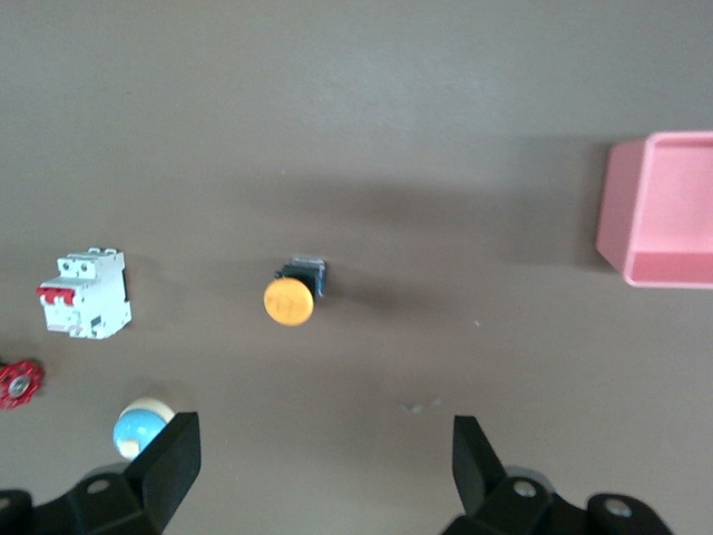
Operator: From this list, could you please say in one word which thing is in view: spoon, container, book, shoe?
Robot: Container
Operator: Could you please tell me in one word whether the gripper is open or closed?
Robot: Open
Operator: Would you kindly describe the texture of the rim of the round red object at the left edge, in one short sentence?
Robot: Its rim is bumpy and scalloped.
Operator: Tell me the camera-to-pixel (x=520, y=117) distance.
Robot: 0.357 m
